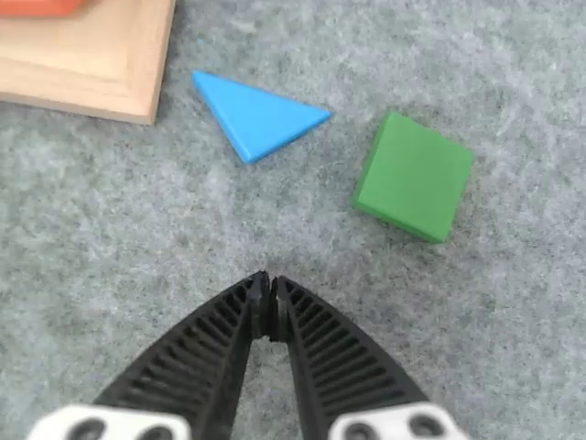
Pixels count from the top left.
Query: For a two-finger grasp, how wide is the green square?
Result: 3.6 centimeters
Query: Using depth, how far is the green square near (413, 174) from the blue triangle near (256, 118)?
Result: 5.7 centimeters
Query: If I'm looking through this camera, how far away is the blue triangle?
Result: 13.6 centimeters
